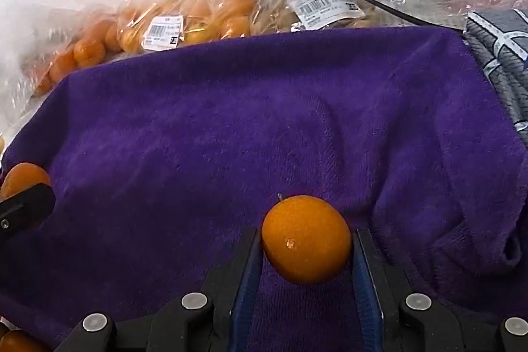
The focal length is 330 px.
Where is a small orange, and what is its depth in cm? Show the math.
Pixel: (304, 233)
Endpoints: (279, 202), (332, 276)
Apparent size = √((332 − 279)² + (276 − 202)²) = 91 px
Real size ≈ 3.1 cm
Distance = focal length × real size / apparent size = 330 × 3.1 / 91 = 11.2 cm
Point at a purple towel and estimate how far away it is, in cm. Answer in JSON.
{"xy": [166, 153], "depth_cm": 19.9}
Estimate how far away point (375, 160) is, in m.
0.166
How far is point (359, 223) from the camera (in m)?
0.147
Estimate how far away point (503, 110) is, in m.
0.143
